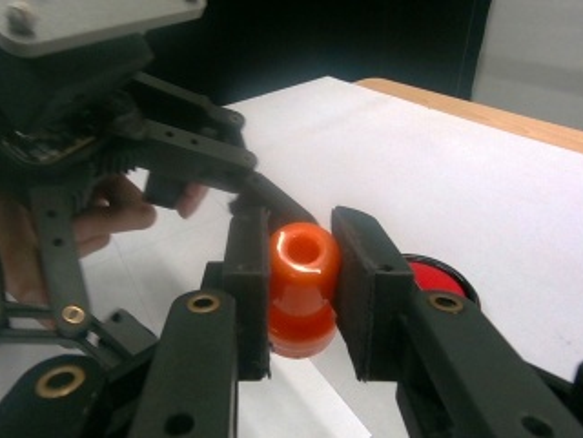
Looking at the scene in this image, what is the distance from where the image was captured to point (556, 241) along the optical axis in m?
0.278

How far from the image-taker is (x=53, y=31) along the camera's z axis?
98 mm

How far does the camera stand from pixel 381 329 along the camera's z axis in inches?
2.92

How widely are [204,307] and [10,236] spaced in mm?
95

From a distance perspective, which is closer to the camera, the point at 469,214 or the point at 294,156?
the point at 469,214

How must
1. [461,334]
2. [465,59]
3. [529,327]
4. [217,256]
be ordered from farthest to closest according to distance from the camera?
[465,59]
[217,256]
[529,327]
[461,334]

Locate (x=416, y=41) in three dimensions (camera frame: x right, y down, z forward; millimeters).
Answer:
(421, -603, 1366)

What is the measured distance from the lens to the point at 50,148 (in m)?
0.125

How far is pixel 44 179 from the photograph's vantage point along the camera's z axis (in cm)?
12.6

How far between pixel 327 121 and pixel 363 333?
42.5cm

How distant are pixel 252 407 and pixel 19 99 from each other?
0.162 m

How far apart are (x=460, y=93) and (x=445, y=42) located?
282mm

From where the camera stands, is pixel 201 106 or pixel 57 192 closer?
pixel 57 192

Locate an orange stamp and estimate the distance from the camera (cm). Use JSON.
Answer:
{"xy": [301, 316], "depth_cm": 9.2}

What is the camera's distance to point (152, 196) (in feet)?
0.592

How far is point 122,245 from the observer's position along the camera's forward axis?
0.995 ft

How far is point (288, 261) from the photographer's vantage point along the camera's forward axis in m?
0.087

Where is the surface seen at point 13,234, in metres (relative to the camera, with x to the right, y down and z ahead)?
(-0.090, 0.005, 0.122)
